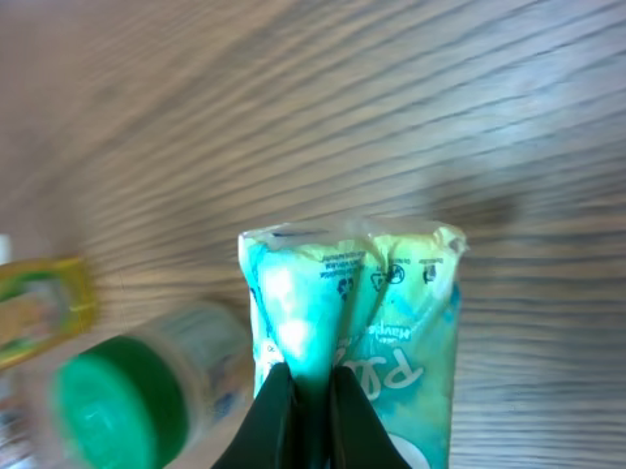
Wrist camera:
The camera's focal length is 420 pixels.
Checking: how far is pixel (28, 300) from my camera right now? Give it in cm. Answer in JSON.
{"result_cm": 27.5}

Can you estimate how far pixel (28, 300) is from pixel (72, 81)? Give it in cm. Answer in JSON.
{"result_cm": 14.6}

How much more distant from the viewpoint is pixel (522, 300) than pixel (324, 379)? Give it in cm. Answer in JSON.
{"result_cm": 9.0}

How much distance separates the camera from pixel (72, 81)? Give it in cm. Answer in JSON.
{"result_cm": 28.3}

Depth of pixel (138, 378) from the viewer? Give it in cm. Answer in JSON.
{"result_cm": 18.5}

Checking: how far is pixel (235, 384) from my camera right now? Give it in cm. Answer in JSON.
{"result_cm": 22.6}

How far is pixel (65, 54) from where the picture was taken? Give it in cm. Answer in JSON.
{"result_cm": 28.0}

